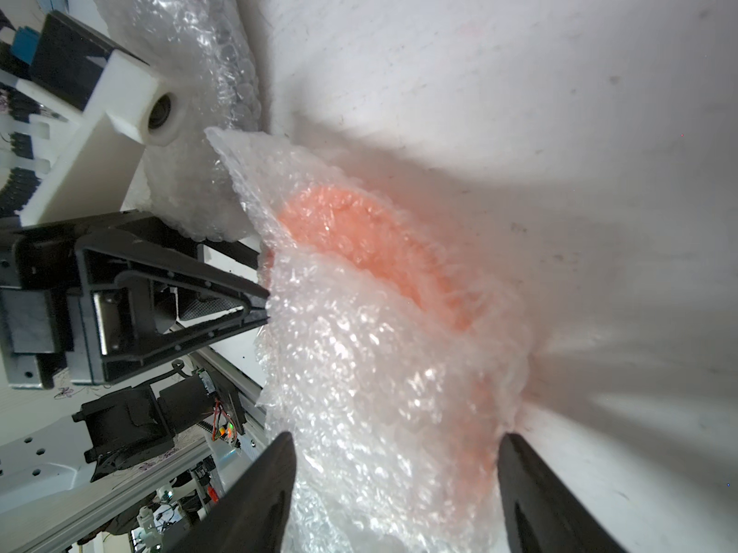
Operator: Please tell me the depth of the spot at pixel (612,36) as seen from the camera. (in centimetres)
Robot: Roughly 6.4 cm.
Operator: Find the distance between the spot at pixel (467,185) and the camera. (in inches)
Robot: I'd estimate 3.8 in.
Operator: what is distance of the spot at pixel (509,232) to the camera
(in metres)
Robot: 0.093 m or so.
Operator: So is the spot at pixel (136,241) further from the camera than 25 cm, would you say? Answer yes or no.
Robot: no
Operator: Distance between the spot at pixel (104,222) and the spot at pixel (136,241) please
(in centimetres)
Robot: Straight line: 2.1 cm.
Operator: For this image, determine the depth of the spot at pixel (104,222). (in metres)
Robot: Looks like 0.159 m.
